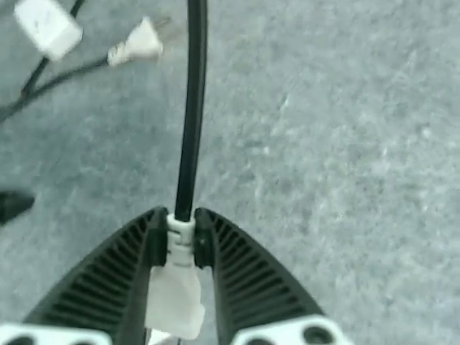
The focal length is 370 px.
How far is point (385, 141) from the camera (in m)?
0.22
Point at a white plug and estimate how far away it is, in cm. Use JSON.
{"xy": [143, 44], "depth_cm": 25.4}
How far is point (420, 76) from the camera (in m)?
0.22
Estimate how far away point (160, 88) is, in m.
0.25
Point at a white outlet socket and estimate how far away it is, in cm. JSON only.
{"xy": [47, 24], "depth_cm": 25.7}
